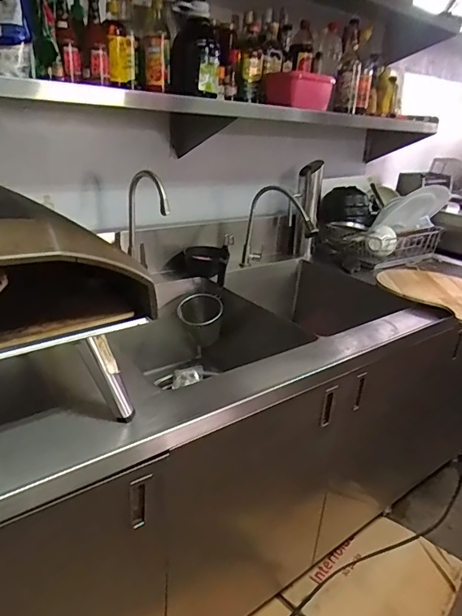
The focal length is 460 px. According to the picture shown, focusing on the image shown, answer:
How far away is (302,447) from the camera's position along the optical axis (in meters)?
1.517

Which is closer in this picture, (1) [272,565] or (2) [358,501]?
(1) [272,565]

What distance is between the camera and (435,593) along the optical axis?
4.825 ft

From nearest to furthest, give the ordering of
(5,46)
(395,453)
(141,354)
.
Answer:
1. (5,46)
2. (141,354)
3. (395,453)

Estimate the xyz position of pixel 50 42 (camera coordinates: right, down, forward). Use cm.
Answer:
(-39.9, -58.6, 100.4)

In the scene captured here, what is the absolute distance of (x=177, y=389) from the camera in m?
1.206

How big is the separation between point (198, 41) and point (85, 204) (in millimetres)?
545

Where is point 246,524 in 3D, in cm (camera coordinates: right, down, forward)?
(5.1, 69.5, 146.0)

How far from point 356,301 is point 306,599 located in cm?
97.1

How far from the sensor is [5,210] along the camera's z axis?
0.706 metres

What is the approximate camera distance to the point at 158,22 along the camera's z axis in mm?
1251

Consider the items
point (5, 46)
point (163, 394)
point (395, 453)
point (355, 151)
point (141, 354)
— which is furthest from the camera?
point (355, 151)

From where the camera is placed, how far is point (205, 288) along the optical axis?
148.0cm

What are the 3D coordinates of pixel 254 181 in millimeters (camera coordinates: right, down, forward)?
(83, -453, 1631)

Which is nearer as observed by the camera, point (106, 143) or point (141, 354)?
point (106, 143)

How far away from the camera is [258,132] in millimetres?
1479

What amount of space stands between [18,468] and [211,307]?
2.835ft

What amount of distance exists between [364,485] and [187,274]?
110.2cm

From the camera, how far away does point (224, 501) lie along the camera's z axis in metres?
1.449

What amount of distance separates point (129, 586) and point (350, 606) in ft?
2.236

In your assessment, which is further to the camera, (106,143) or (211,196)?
(211,196)

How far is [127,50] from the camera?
3.971 feet

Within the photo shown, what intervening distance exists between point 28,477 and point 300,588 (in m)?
1.093
